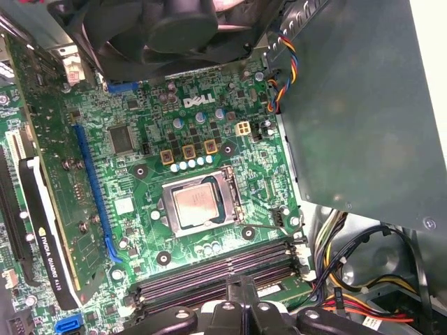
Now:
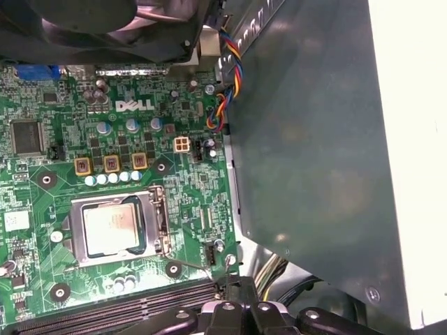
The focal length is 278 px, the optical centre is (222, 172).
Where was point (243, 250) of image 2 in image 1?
[303, 213]
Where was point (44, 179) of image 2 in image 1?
[138, 171]
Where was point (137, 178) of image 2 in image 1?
[210, 161]
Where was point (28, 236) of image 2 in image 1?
[133, 217]
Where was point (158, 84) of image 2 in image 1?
[216, 78]
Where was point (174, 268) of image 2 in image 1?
[249, 232]
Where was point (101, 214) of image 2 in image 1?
[186, 194]
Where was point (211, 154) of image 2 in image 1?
[269, 133]
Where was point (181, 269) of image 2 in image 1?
[254, 233]
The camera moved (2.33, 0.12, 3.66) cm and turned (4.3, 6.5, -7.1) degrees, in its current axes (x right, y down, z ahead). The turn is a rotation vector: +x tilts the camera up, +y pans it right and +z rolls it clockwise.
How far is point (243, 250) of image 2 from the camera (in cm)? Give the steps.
In image 1: (303, 213)
Lens distortion: small
Corrected for the turn = (303, 213) rotated by (-4.3, -6.5, 7.1) degrees = (264, 241)
Disparity in x = 264 - 243 = 21 px
Pixels from centre = 264 - 222 = 42 px
Depth = (focal length × move right - pixels from centre × move ahead) / disparity = (278 × 2.33 - 42 × 3.66) / 21 = (647.74 - 153.72) / 21 = 494.02 / 21 = 23.5 cm
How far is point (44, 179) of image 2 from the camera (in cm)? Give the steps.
In image 1: (138, 171)
Lens distortion: small
Corrected for the turn = (138, 171) rotated by (-4.3, -6.5, 7.1) degrees = (102, 179)
Disparity in x = 102 - 44 = 58 px
Pixels from centre = 102 - 222 = -120 px
Depth = (focal length × move right - pixels from centre × move ahead) / disparity = (278 × 2.33 - (-120) × 3.66) / 58 = (647.74 - (-439.2)) / 58 = 1086.94 / 58 = 18.7 cm
